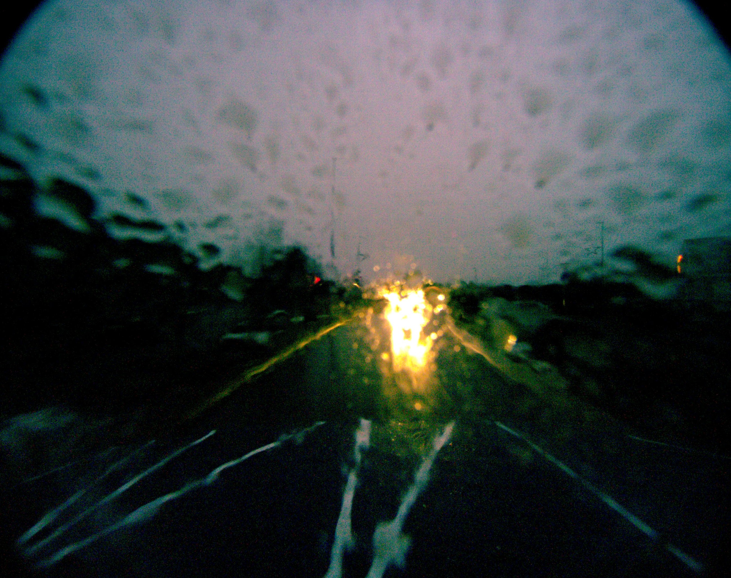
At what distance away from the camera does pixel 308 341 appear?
25.0 feet

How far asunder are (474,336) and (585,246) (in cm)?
1819

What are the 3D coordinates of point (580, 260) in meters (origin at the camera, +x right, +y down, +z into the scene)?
(16.57, -2.42, 19.92)

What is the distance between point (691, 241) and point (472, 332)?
40.3 meters

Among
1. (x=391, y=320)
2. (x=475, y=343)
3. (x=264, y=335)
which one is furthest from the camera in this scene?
(x=391, y=320)

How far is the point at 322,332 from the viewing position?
9076mm

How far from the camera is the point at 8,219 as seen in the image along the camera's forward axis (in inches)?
531

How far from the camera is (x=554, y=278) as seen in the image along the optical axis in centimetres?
2092

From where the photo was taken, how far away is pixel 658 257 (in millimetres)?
45003

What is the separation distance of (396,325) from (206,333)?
11845mm

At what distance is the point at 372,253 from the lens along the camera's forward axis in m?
29.4

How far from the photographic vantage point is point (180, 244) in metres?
36.8

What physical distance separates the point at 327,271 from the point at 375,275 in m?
6.16

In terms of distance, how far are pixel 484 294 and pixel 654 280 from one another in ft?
99.9

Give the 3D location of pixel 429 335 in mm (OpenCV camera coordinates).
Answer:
(2285, 1589, 9452)

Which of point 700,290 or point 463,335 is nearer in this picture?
point 463,335

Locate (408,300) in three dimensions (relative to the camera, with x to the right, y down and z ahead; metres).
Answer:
(3.02, 0.63, 18.61)

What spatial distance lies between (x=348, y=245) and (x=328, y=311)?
46.7 ft

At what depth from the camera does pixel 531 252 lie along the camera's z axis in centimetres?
2168

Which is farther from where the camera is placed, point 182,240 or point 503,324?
point 182,240

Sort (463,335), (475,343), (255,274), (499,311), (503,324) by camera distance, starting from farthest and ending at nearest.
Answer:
(499,311) → (503,324) → (255,274) → (463,335) → (475,343)

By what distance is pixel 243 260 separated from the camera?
9.31 m

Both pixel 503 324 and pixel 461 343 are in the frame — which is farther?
pixel 503 324
